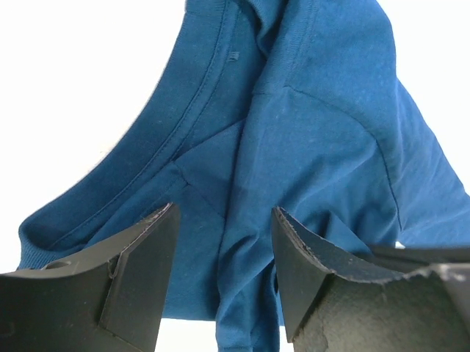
Query: In this wrist-cam shot, is the blue cloth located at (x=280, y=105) right of the fingers? Yes or no?
Result: yes
Query: How far should I advance the hand so its fingertips are level with the blue cloth?
Result: 4.6 centimetres
